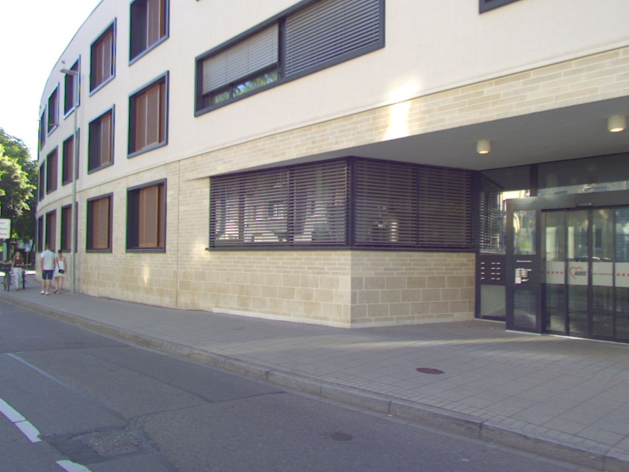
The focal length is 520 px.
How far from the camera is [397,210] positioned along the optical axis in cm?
1079

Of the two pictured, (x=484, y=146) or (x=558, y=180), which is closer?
(x=484, y=146)

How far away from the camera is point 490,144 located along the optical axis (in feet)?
25.4

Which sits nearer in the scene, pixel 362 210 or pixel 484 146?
pixel 484 146

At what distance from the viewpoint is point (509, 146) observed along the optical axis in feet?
25.4

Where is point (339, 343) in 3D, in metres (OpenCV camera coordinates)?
(0.49, 2.03, 10.10)

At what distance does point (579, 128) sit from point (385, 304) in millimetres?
4977

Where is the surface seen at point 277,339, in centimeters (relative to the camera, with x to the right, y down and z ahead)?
(-78, 214, 1099)

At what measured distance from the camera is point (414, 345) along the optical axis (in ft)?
33.8

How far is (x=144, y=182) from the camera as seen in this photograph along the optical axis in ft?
50.8

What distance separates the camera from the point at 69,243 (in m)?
22.8

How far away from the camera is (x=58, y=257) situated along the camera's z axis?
77.3 ft

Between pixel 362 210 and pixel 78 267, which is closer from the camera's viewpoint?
pixel 362 210

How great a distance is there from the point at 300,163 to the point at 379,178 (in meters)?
1.69

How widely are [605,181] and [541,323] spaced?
363 cm

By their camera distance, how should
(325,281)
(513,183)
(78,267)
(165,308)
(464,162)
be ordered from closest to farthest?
(464,162)
(325,281)
(513,183)
(165,308)
(78,267)

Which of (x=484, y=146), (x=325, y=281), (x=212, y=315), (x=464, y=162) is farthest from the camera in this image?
(x=212, y=315)

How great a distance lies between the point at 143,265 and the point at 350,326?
7.83 metres

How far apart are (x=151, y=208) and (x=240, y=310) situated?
5.47 m

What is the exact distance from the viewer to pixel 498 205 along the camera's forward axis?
14204 mm

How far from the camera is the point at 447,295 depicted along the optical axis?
1120cm

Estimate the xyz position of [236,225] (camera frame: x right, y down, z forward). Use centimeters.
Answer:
(-186, -23, 1236)

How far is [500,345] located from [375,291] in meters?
2.71
